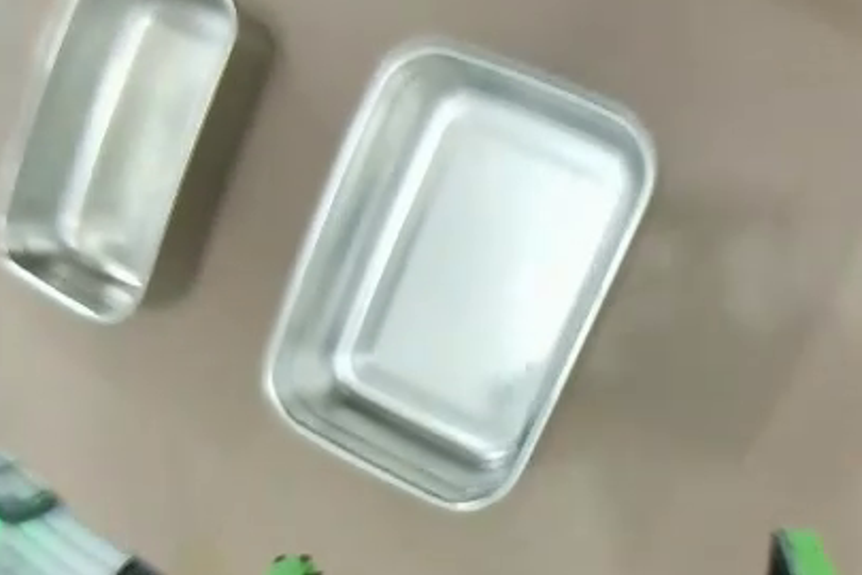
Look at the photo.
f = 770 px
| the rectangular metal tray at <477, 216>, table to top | 48 mm. |
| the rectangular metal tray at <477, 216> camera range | 366 mm. |
